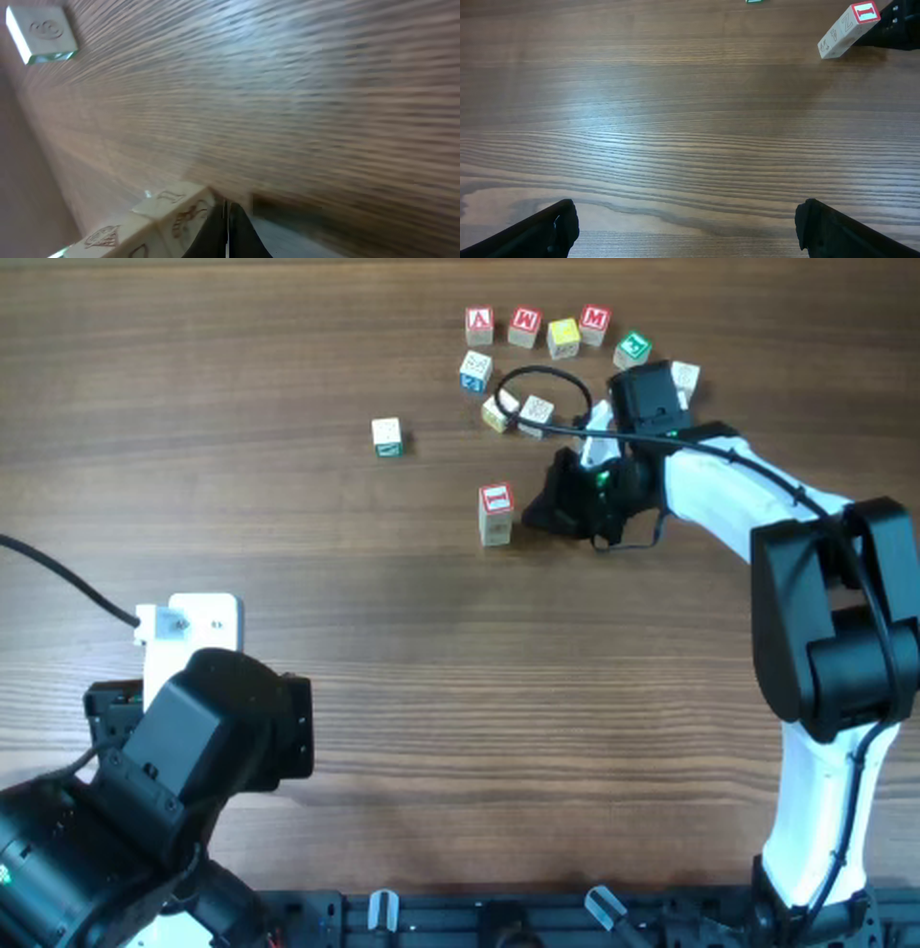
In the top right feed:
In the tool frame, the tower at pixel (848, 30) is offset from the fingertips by 20.9 centimeters to the right, 5.5 centimeters up and 26.3 centimeters forward.
